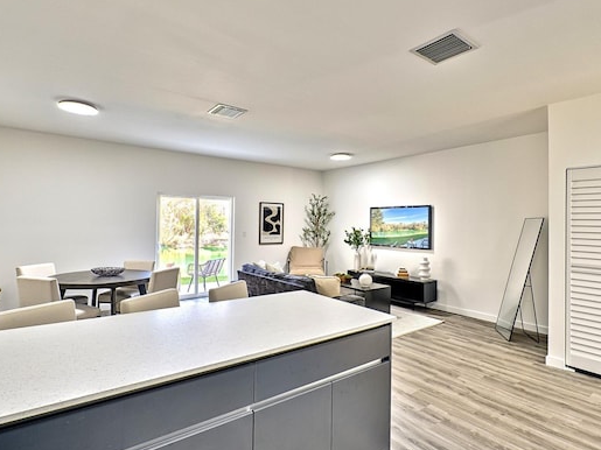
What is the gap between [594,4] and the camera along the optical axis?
6.25ft

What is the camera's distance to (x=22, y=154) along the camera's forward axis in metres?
4.77

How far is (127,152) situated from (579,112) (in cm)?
610

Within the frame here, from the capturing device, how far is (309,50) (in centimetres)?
244

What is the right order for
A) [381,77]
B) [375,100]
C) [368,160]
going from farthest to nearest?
[368,160] → [375,100] → [381,77]

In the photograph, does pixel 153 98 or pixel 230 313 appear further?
pixel 153 98

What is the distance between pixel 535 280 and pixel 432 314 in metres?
1.56

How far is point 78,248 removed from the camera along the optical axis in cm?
515

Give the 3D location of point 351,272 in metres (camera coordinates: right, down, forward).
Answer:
(1.00, 0.92, 6.58)

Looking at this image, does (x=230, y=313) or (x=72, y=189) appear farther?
(x=72, y=189)

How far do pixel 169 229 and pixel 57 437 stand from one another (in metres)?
5.35

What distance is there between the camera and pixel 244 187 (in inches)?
273

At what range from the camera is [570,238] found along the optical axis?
3369 mm

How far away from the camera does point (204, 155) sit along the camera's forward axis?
252 inches

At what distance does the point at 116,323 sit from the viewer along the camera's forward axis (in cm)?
176

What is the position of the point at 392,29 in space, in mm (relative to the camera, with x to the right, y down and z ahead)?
(600, -1273, 2160)

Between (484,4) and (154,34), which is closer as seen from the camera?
(484,4)

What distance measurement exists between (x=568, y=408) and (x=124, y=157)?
20.8ft

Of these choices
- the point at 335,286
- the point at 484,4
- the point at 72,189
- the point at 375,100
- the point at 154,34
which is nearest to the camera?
the point at 484,4

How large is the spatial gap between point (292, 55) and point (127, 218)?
14.2 ft

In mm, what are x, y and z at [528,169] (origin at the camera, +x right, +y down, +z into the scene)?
(3195, -782, 4685)

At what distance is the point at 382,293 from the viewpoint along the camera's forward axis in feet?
16.2

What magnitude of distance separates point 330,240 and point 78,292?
499 cm
